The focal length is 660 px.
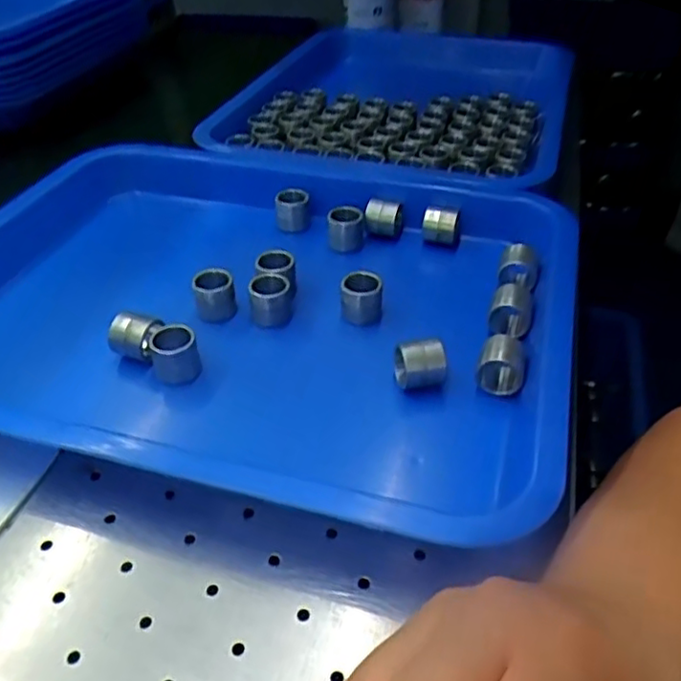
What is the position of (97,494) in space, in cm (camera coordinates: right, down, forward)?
(-11.6, 7.3, 31.5)

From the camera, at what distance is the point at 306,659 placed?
252 mm

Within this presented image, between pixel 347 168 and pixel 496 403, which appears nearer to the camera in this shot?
pixel 496 403

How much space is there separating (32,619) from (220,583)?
75 mm

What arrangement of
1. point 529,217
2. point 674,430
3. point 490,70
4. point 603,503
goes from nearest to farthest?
point 603,503
point 674,430
point 529,217
point 490,70

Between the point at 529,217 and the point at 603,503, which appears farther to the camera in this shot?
the point at 529,217

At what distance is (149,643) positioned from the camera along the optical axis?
258 mm

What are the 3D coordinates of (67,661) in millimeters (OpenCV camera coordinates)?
(-104, 123, 253)

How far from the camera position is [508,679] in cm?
15.7

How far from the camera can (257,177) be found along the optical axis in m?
0.512

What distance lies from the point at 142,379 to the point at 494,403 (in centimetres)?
19.7

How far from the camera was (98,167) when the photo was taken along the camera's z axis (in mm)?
522

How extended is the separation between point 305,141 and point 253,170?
90 millimetres

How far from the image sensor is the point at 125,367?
0.380 m

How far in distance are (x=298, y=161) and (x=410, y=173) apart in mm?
90

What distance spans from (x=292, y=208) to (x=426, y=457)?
24.5 centimetres

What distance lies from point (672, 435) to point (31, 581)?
0.310 m

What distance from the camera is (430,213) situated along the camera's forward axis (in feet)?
1.521

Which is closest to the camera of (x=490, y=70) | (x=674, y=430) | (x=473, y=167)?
(x=674, y=430)

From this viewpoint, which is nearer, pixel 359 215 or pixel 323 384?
pixel 323 384

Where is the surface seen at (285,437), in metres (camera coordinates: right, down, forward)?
(-0.029, 0.052, 0.353)

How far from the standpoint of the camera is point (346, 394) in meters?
0.368

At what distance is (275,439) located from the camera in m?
0.353
